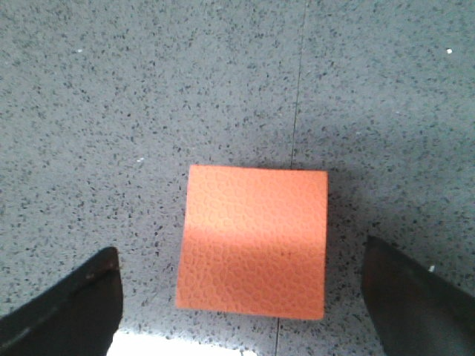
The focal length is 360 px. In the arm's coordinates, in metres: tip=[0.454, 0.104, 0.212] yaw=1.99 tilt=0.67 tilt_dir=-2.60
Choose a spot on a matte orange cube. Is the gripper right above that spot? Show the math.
Matte orange cube: pixel (254, 240)
Spot straight below the gripper: (252, 273)
Offset right in the picture ≈ 0.000 m
Offset up in the picture ≈ 0.013 m
Picture right, in the arm's axes = (cos(yaw), sin(yaw)) = (cos(1.99), sin(1.99)) = (-0.407, 0.913)
Picture up, in the arm's axes = (-sin(yaw), cos(yaw)) = (-0.913, -0.407)
Move = offset right × picture right + offset up × picture up = 0.000 × (-0.407, 0.913) + 0.013 × (-0.913, -0.407) = (-0.012, -0.005) m
Goal = tip + move = (0.454, 0.104) + (-0.012, -0.005) = (0.442, 0.099) m
Distance to move = √((-0.012)² + (-0.005)²) = 0.013 m
Lined up (within 0.02 m)? 0.013 < 0.02, so yes
